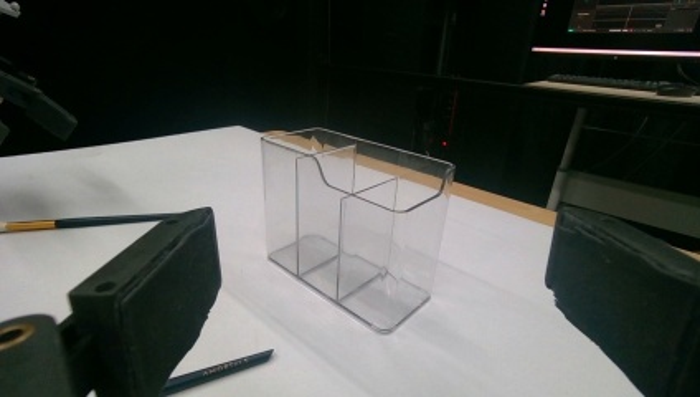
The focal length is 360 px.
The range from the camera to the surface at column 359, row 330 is 23.1 centimeters.
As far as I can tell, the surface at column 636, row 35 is 125.2 centimeters from the camera.
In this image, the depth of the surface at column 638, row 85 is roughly 116.9 centimeters.
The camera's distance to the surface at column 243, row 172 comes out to 48.6 centimeters.
